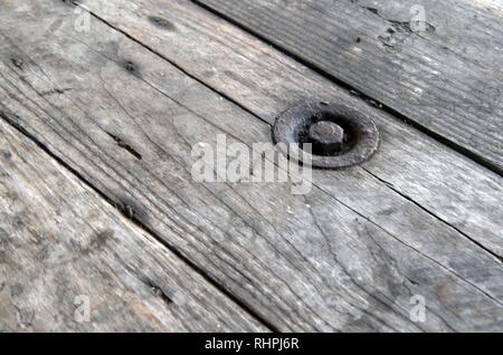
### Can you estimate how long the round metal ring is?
7.4 cm

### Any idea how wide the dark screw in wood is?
2.5 cm

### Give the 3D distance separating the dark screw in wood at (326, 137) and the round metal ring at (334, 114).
3.1 cm

